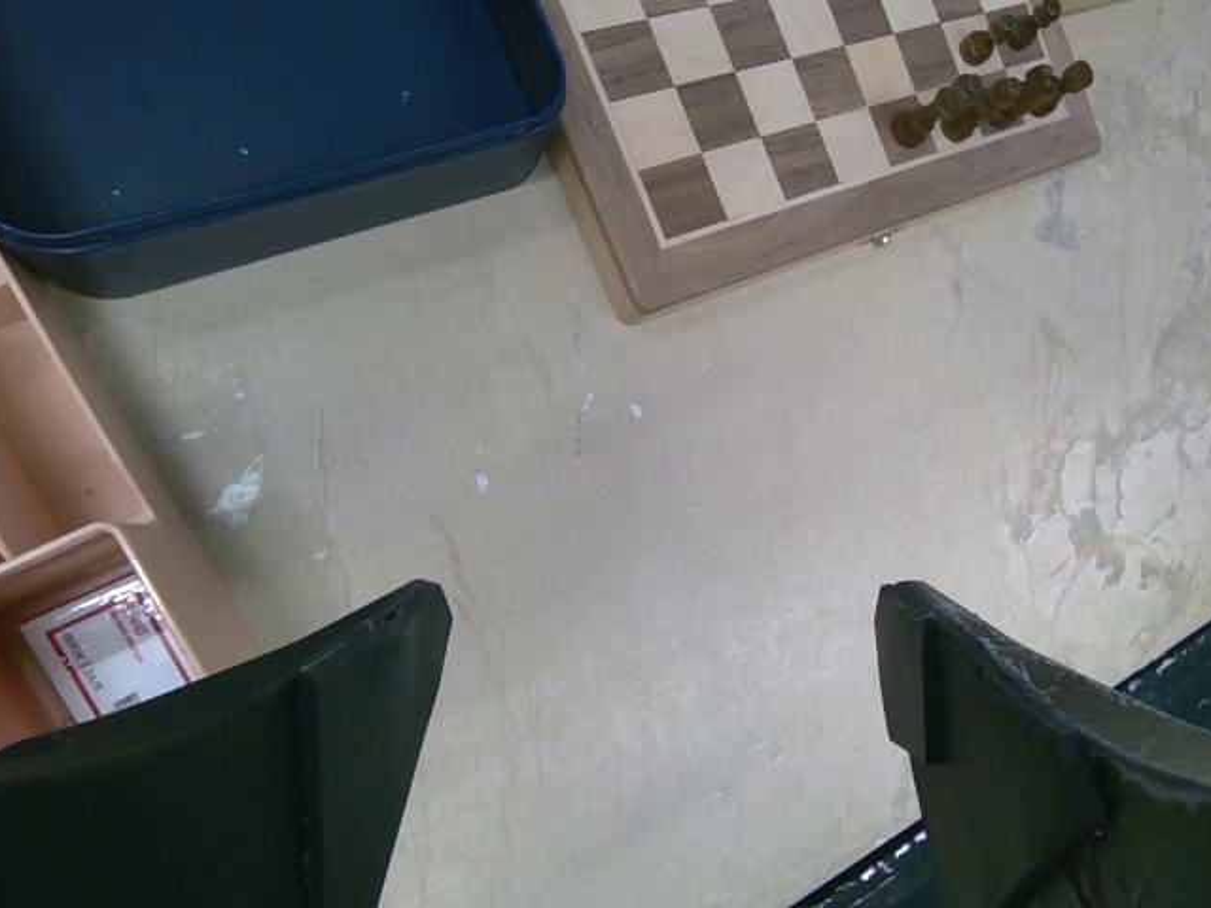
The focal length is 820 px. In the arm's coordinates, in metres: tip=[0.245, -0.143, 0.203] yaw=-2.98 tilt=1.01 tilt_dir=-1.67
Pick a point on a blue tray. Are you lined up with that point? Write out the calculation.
Blue tray: at (180, 137)
Going straight down, the gripper lands at: (509, 582)
Error right in the picture ≈ -0.124 m
Error up in the picture ≈ 0.159 m
Picture right, in the arm's axes = (cos(yaw), sin(yaw)) = (cos(-2.98), sin(-2.98)) = (-0.987, -0.161)
Picture up, in the arm's axes = (-sin(yaw), cos(yaw)) = (0.161, -0.987)
Move = error right × picture right + error up × picture up = -0.124 × (-0.987, -0.161) + 0.159 × (0.161, -0.987) = (0.148, -0.137) m
Goal = tip + move = (0.245, -0.143) + (0.148, -0.137) = (0.393, -0.280) m
Distance to move = √(0.148² + (-0.137)²) = 0.202 m
Lined up (within 0.02 m)? 0.202 ≥ 0.02, so no
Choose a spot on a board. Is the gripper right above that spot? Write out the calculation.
Board: at (738, 169)
Going straight down, the gripper lands at: (509, 582)
Error right in the picture ≈ 0.086 m
Error up in the picture ≈ 0.177 m
Picture right, in the arm's axes = (cos(yaw), sin(yaw)) = (cos(-2.98), sin(-2.98)) = (-0.987, -0.161)
Picture up, in the arm's axes = (-sin(yaw), cos(yaw)) = (0.161, -0.987)
Move = error right × picture right + error up × picture up = 0.086 × (-0.987, -0.161) + 0.177 × (0.161, -0.987) = (-0.056, -0.189) m
Goal = tip + move = (0.245, -0.143) + (-0.056, -0.189) = (0.189, -0.332) m
Distance to move = √((-0.056)² + (-0.189)²) = 0.197 m
Lined up (within 0.02 m)? 0.197 ≥ 0.02, so no
